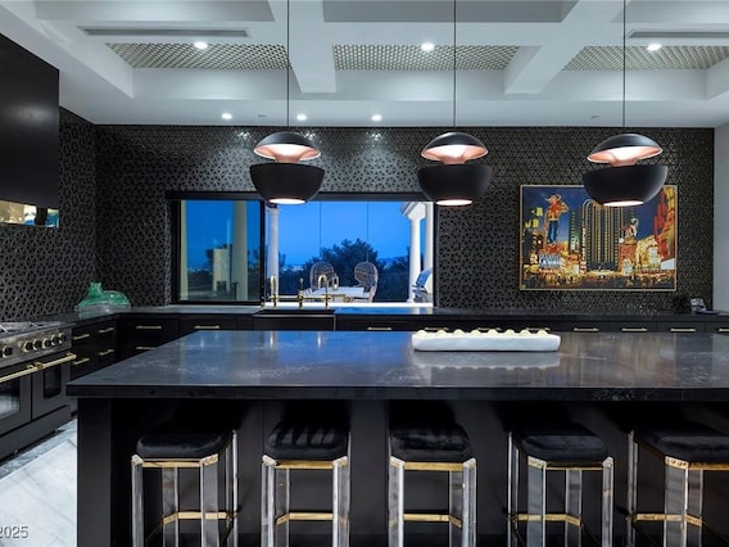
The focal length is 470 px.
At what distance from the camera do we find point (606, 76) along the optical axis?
4236 mm

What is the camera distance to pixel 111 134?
5129 mm

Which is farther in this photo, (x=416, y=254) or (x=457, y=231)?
(x=416, y=254)

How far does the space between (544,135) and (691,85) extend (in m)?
1.33

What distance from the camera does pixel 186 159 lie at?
5170mm

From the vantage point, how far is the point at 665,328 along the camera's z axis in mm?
4550

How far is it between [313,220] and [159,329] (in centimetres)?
449

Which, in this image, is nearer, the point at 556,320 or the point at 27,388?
the point at 27,388

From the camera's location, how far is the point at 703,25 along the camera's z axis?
2.99 m

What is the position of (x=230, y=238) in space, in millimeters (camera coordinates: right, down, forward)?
(-1577, -415, 5548)

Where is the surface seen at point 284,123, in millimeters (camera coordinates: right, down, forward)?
(-847, -1581, 4983)

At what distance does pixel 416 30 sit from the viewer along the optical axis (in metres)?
3.18

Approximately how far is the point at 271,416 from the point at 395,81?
3239mm

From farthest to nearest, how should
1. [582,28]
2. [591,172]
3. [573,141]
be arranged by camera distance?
[573,141]
[582,28]
[591,172]

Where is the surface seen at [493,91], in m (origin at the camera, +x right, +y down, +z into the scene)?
(1.17, -1.65, 4.27)

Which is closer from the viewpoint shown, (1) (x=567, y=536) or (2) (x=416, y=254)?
(1) (x=567, y=536)

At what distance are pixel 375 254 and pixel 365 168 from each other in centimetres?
354

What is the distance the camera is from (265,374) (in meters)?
1.94

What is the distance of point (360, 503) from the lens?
2.25 metres

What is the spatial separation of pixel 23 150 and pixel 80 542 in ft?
9.13

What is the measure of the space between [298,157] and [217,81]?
7.87 ft

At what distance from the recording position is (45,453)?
3.46 meters

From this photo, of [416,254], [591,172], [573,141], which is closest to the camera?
[591,172]
